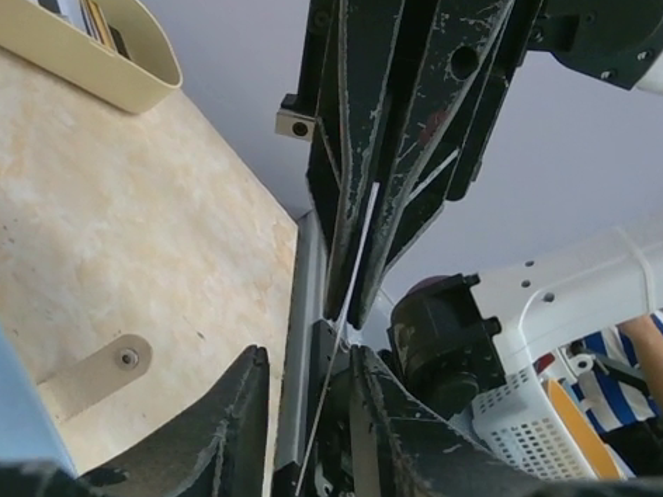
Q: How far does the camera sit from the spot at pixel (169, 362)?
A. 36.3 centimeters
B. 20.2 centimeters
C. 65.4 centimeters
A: A
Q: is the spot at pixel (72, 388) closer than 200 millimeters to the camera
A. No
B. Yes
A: A
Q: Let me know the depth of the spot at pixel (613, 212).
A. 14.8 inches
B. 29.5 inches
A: B
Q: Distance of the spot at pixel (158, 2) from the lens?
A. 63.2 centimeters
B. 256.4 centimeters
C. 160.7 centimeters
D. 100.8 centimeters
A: A
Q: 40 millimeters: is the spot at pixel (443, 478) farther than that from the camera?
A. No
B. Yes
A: B
